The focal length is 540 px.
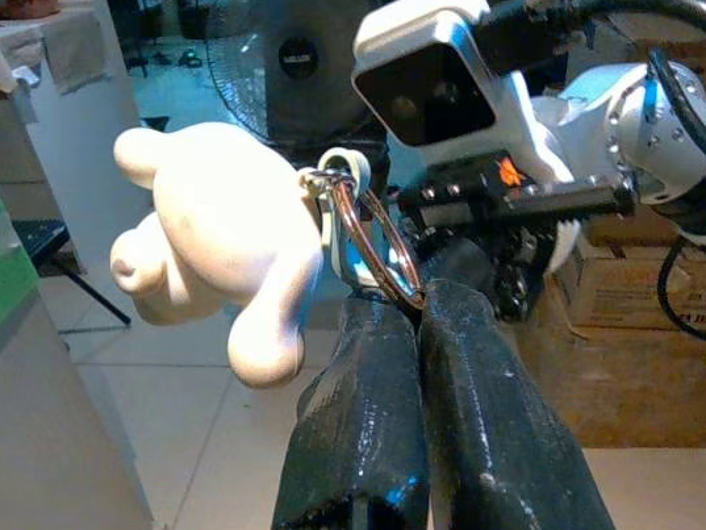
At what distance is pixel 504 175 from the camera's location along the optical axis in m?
0.180

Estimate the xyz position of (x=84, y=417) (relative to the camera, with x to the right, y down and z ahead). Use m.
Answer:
(-0.379, 0.216, 0.758)

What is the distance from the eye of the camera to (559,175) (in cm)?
19.7

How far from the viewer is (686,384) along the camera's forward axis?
0.951 meters

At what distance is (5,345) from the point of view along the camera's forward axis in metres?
0.614

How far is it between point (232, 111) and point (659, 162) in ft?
3.716

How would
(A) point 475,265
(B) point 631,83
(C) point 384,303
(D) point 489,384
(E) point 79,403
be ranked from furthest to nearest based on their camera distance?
1. (E) point 79,403
2. (B) point 631,83
3. (A) point 475,265
4. (C) point 384,303
5. (D) point 489,384

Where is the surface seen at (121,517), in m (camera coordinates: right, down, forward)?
(-0.361, 0.395, 0.832)

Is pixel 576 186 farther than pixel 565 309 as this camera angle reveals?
No

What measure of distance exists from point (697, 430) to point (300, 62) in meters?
1.105

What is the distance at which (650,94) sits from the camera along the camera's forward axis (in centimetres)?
24.1

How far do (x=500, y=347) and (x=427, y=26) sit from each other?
0.396 ft

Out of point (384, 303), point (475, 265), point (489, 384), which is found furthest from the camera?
point (475, 265)

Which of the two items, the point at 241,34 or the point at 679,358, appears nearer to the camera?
the point at 679,358

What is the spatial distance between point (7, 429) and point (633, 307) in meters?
0.925

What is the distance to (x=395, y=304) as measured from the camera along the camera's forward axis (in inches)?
3.53

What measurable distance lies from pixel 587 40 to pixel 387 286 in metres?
0.129

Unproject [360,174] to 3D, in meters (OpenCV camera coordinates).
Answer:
(0.003, -0.027, 0.158)

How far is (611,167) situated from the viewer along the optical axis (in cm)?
25.4

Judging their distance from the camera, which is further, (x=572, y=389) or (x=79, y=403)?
(x=572, y=389)

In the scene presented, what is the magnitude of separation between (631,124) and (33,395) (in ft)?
2.313

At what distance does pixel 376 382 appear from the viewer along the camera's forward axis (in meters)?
0.066

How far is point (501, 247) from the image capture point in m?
0.194
